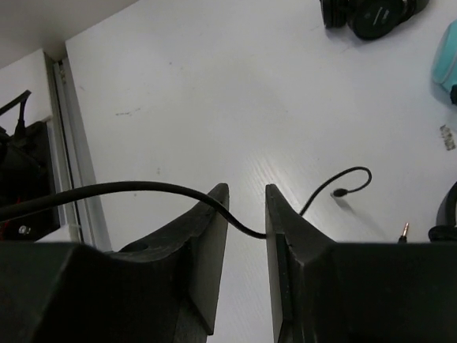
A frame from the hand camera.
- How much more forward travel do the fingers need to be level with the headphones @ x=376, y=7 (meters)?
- Approx. 0.298m.
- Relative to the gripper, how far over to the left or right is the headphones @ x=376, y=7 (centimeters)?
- 14.9cm right.
